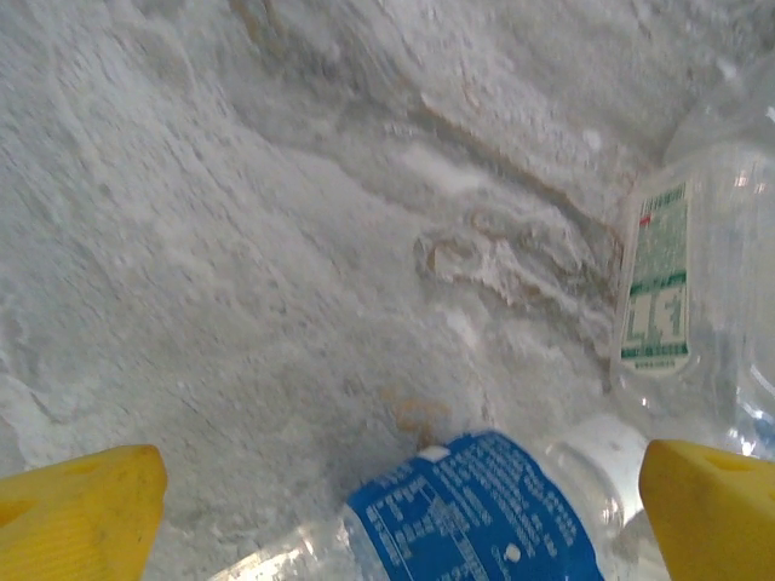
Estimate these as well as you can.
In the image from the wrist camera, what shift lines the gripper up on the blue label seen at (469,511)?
right by 18 mm and down by 33 mm
